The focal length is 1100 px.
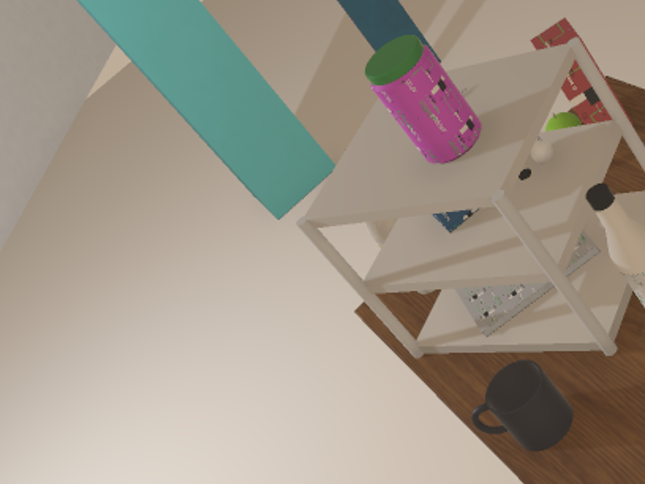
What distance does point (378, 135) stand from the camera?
5.078ft

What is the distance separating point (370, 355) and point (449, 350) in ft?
4.195

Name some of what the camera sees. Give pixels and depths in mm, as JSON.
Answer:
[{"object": "jar", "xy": [422, 100], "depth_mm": 1321}, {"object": "mug", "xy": [535, 416], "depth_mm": 1330}, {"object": "bottle", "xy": [644, 263], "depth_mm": 1290}]

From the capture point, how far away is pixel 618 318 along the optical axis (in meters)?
1.427

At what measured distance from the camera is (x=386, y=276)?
61.18 inches

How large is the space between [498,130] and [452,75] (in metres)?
0.205

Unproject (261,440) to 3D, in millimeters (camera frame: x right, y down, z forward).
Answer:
(-154, 512, 2909)

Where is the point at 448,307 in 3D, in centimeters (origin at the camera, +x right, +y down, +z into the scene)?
(18.9, 10.0, 165.6)

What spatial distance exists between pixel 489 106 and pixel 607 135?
179 millimetres

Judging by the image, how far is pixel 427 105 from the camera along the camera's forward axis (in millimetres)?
1325

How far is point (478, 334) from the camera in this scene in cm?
156.9

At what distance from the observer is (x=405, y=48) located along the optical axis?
52.02 inches

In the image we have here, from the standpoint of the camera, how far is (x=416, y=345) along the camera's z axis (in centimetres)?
163.5

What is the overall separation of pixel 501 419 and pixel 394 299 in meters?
0.470

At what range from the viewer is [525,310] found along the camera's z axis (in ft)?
5.053
